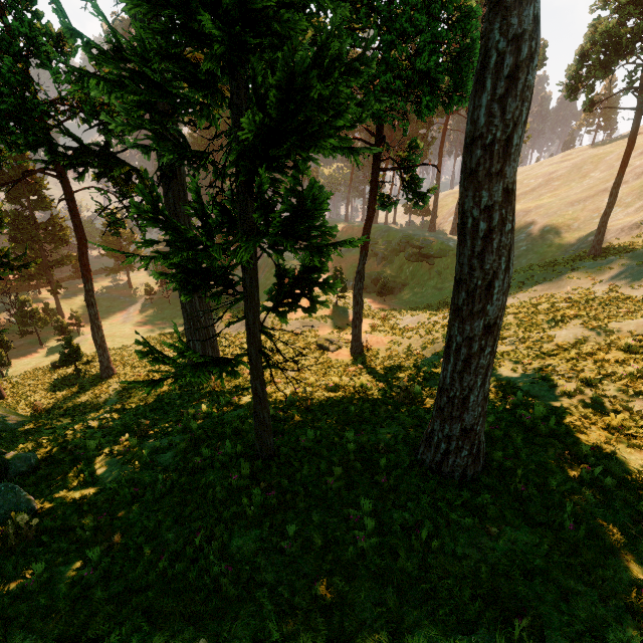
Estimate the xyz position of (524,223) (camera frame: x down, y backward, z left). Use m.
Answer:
(-13.04, -42.81, -27.09)

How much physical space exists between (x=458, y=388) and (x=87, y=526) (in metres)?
7.76

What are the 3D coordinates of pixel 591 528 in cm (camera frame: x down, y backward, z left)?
(340, -526, -441)

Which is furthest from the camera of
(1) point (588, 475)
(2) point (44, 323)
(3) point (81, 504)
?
(2) point (44, 323)

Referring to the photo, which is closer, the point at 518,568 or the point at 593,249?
the point at 518,568

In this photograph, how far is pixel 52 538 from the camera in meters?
6.64

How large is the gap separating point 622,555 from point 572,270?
25.4 m

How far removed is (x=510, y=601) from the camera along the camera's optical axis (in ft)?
14.1

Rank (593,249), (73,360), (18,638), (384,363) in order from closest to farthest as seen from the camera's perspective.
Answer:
(18,638), (384,363), (73,360), (593,249)

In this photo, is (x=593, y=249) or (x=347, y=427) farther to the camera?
(x=593, y=249)

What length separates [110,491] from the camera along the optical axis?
774 centimetres

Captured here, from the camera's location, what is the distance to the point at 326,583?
188 inches

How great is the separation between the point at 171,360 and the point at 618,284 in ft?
76.5

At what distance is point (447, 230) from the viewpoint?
184 ft

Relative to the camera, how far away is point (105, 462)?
32.6 feet

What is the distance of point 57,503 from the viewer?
25.8 ft

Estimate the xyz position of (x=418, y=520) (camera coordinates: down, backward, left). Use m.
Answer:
(3.55, -5.72, -1.72)

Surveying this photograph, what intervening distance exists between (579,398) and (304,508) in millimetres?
7908

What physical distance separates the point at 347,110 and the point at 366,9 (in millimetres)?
11345

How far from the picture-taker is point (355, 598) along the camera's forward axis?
4.64m

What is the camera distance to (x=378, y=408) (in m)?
9.77

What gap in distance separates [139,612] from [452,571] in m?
4.67

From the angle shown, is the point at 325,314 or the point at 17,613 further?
the point at 325,314
